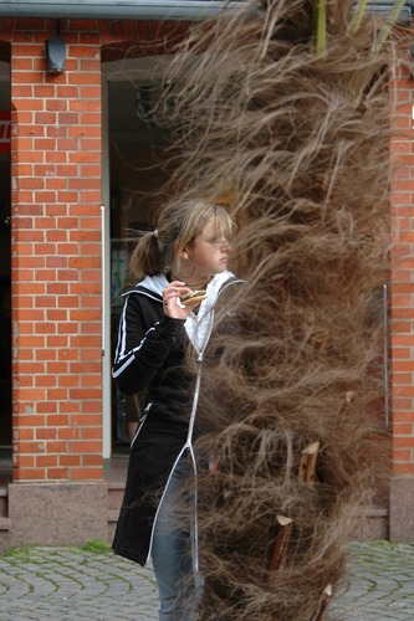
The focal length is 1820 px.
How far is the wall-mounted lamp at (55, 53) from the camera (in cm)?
1148.4
